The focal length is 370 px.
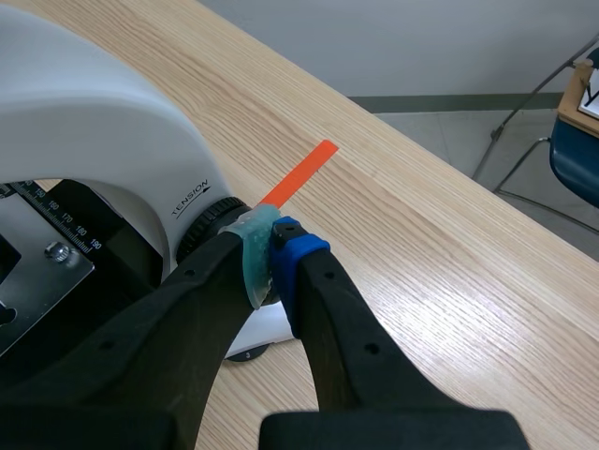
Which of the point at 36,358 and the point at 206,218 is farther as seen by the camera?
the point at 206,218

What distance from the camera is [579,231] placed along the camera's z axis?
117.1 centimetres

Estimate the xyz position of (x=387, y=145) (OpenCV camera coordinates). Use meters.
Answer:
(0.094, -0.088, 0.417)

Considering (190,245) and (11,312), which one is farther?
(190,245)

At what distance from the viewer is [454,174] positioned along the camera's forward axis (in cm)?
40.6

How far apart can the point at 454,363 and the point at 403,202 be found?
0.16 meters

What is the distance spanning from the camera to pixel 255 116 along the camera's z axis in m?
0.42

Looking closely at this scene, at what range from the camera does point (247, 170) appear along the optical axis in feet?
1.30

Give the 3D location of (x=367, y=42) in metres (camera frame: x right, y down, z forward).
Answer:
(0.185, -0.539, 1.089)

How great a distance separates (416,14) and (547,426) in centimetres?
105.4

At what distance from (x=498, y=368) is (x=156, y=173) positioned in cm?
32.6

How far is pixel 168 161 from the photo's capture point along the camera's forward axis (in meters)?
0.16

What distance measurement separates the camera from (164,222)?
0.18 meters

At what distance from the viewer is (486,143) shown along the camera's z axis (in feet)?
4.33

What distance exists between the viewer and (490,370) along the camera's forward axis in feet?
1.06

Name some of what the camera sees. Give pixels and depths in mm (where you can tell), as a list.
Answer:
- chair [571,141]: 807 mm
- black knob ring [204,228]

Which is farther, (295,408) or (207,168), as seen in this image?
(295,408)
